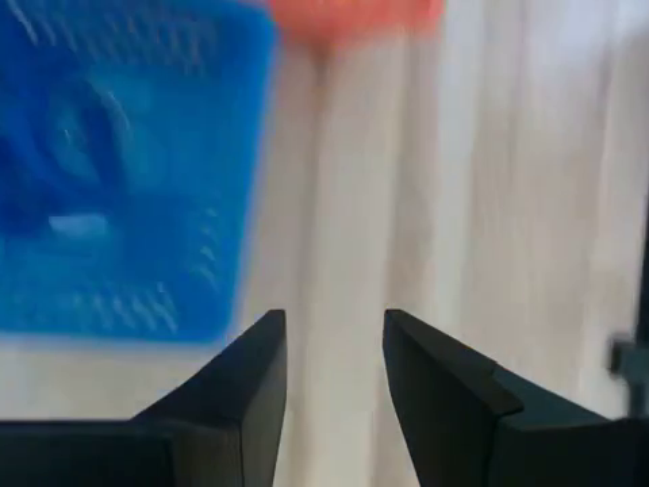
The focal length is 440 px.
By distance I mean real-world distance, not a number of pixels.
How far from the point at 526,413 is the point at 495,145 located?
241mm

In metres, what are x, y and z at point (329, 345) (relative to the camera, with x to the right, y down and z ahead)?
(0.002, 0.057, 0.243)

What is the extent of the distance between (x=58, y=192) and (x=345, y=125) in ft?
0.47

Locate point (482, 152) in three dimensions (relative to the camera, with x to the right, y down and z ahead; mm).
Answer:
(94, -55, 270)

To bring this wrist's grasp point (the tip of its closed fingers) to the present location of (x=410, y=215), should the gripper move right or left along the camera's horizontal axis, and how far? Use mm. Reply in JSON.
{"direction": "right", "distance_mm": 47}

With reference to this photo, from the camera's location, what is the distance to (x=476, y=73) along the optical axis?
263 millimetres

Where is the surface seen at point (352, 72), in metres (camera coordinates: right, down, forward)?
(0.014, -0.090, 0.234)

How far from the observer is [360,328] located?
0.25 metres

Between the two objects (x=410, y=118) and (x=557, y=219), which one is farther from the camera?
(x=557, y=219)

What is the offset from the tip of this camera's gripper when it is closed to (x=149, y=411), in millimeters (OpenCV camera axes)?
(-26, 4, -50)

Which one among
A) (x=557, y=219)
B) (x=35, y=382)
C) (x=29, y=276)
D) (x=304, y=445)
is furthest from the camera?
(x=557, y=219)

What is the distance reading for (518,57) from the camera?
0.27 metres

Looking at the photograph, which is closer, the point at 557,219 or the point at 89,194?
the point at 89,194

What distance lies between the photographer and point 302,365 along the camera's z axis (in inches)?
9.35

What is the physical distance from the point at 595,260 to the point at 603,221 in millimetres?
27

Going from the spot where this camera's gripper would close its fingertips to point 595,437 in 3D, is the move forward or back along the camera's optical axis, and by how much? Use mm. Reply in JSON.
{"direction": "back", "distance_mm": 67}

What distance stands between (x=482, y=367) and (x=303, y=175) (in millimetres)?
169

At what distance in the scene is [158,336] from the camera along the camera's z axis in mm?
160

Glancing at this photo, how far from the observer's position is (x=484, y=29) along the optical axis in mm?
261

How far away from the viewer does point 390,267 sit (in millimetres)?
254

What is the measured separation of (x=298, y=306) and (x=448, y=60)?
6.43 inches

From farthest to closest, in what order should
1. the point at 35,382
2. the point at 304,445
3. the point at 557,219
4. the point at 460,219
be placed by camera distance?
the point at 557,219 → the point at 460,219 → the point at 304,445 → the point at 35,382

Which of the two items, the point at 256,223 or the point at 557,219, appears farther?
the point at 557,219

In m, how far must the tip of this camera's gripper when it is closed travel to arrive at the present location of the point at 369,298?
0.14

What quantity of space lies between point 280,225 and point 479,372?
0.17 metres

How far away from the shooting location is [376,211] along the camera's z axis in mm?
248

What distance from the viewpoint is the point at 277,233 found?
0.23 metres
